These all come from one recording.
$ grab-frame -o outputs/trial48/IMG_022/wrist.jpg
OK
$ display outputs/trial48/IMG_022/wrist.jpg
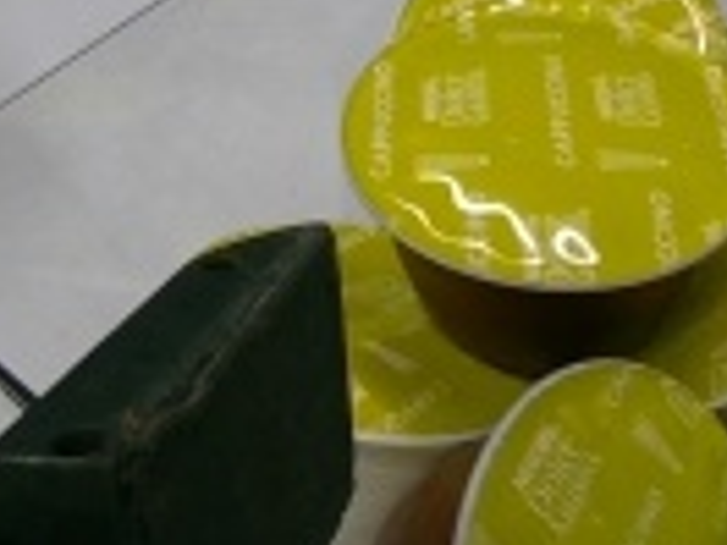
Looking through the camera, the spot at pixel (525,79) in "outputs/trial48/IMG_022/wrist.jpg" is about 155 millimeters away.
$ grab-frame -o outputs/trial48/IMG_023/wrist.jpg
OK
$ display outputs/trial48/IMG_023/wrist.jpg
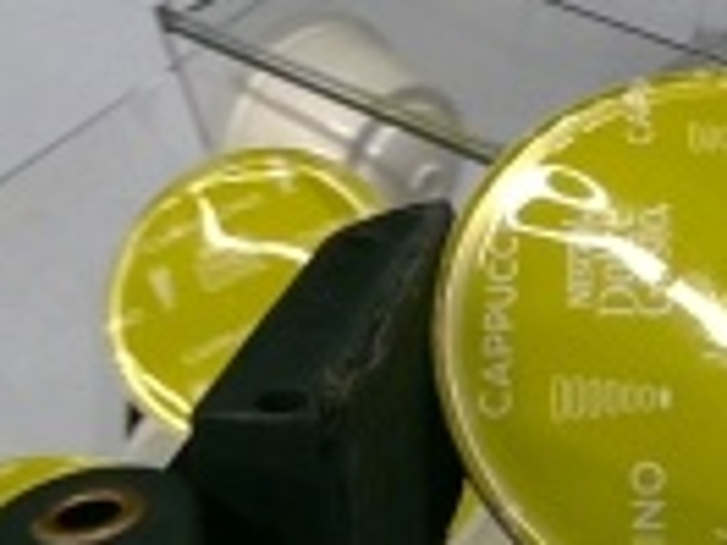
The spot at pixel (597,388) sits 86 millimeters from the camera.
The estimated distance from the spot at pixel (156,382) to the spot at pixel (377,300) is 117 millimeters.
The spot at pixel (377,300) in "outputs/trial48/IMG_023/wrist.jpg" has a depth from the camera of 84 millimeters.
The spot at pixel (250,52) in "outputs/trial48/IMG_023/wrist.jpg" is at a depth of 222 millimeters.
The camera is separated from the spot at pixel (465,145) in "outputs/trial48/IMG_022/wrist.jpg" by 148 millimeters.
